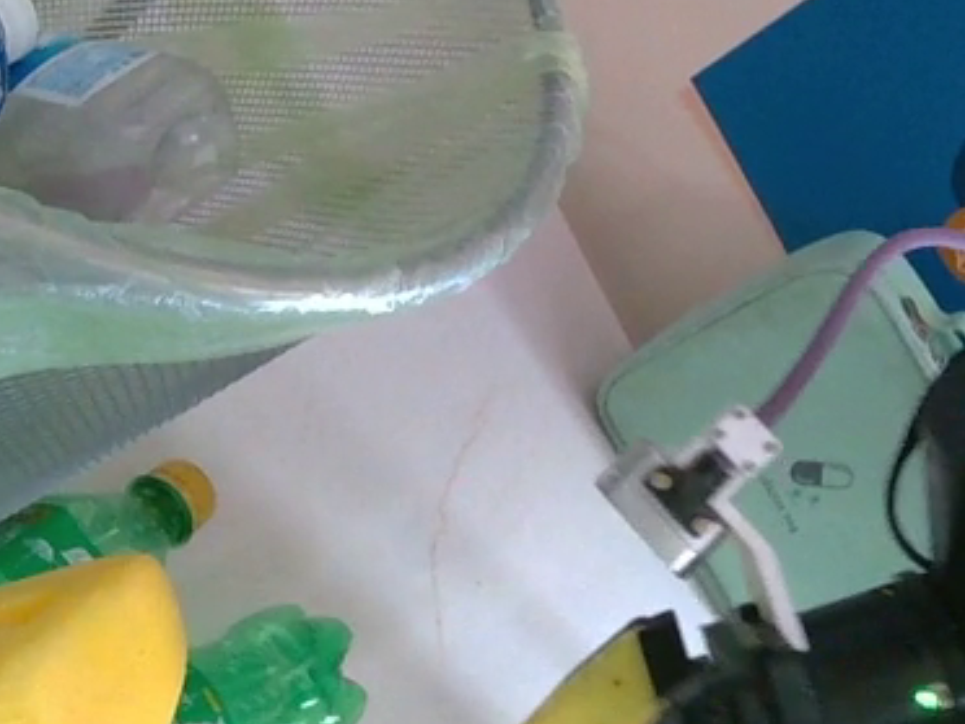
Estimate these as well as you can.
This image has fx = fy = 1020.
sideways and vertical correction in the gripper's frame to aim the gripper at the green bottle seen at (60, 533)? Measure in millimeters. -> Left by 193 mm, down by 171 mm.
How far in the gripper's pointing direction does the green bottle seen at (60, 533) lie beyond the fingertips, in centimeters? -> 19.5 cm.
